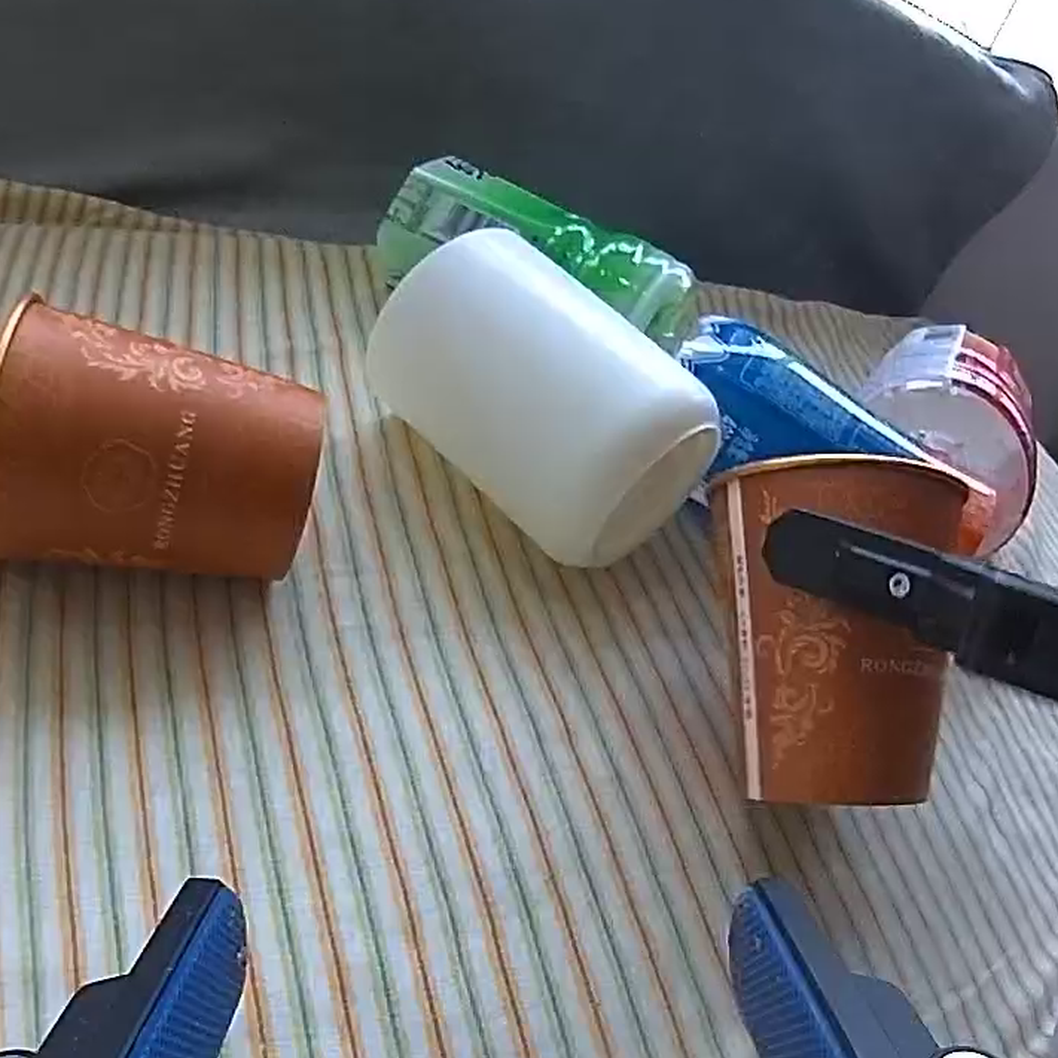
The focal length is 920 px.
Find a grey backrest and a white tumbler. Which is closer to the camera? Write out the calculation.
Grey backrest: at (204, 26), depth: about 31.8 cm
White tumbler: at (526, 381), depth: about 24.7 cm
Depths: 24.7 < 31.8
Closer: white tumbler
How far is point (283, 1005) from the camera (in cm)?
17.6
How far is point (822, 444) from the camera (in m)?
0.281
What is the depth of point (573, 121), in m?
0.406
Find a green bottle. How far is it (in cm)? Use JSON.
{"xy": [444, 200], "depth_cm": 31.8}
